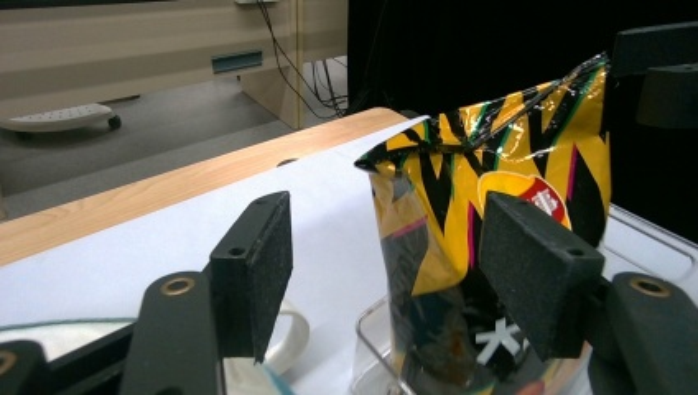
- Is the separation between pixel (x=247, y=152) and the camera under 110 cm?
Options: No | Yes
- Yes
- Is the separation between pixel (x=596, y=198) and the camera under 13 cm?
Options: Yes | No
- No
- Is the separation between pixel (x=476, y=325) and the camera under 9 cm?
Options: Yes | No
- No
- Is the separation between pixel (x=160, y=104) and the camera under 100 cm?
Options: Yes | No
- No
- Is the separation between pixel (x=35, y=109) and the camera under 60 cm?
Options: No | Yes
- No
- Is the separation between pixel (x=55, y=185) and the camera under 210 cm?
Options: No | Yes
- Yes
